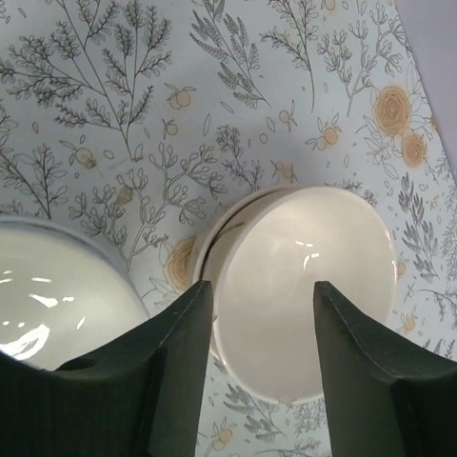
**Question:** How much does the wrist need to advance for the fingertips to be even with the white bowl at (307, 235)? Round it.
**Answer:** Roughly 9 centimeters

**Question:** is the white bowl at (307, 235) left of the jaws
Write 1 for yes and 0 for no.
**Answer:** 0

